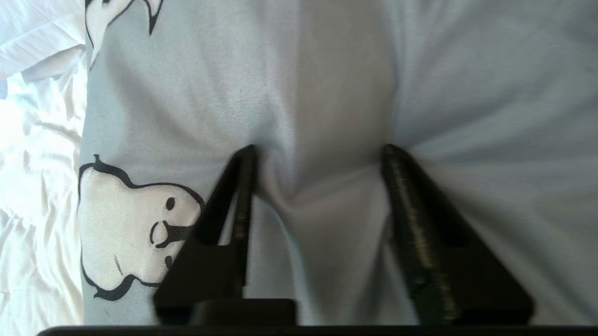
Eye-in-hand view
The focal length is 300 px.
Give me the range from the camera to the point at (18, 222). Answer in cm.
about 56.8cm
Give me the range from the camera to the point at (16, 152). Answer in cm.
about 61.5cm
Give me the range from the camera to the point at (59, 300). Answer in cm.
about 48.7cm
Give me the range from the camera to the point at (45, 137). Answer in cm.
about 58.0cm
